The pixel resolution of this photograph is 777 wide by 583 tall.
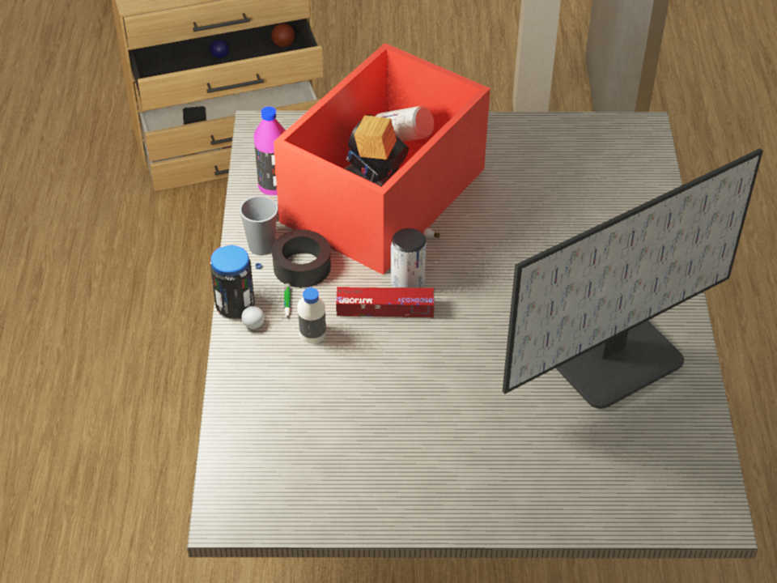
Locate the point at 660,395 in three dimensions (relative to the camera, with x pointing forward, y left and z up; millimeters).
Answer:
(2619, -501, -192)

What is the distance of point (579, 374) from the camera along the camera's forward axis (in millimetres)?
2639

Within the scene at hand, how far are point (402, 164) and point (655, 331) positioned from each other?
67.7 centimetres

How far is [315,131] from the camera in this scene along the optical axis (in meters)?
2.856

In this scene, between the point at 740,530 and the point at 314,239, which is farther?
the point at 314,239

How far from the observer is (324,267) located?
2.789 m

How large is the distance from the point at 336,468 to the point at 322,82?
2.209 metres

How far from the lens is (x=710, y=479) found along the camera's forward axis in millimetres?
2492

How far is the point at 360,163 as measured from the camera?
2932mm

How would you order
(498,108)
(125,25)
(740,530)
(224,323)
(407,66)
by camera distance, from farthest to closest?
(498,108)
(125,25)
(407,66)
(224,323)
(740,530)

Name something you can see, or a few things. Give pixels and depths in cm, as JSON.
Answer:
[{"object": "box", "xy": [384, 302], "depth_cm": 272.3}]

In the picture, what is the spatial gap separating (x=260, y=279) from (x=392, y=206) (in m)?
0.311

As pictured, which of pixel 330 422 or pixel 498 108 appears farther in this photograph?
pixel 498 108

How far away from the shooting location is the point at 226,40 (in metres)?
4.045

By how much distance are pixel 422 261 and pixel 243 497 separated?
0.590 metres

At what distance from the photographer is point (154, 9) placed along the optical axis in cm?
381.1

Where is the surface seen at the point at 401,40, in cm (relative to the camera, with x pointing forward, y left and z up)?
(463.1, -4.1, 81.7)

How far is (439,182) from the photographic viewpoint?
2.865 m
